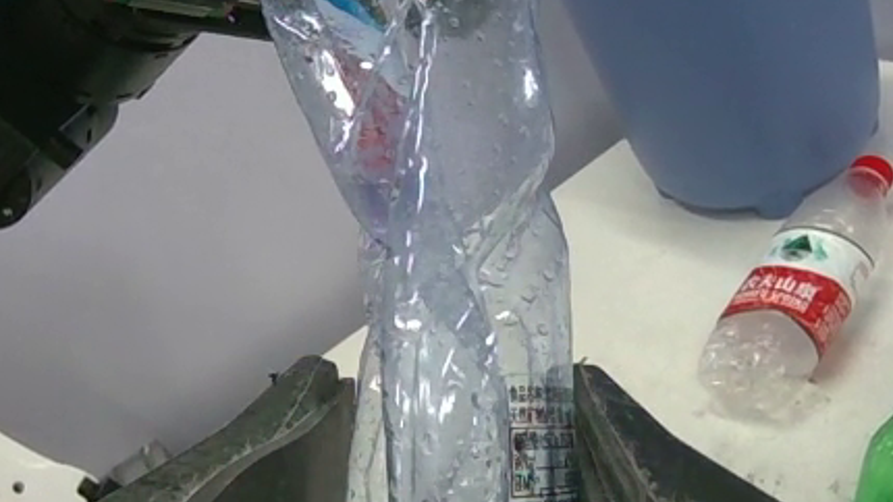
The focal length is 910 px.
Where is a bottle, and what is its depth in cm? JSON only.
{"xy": [794, 301], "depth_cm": 56.0}
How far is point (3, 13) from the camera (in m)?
0.285
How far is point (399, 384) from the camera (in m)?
0.111
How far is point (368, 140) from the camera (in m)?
0.119
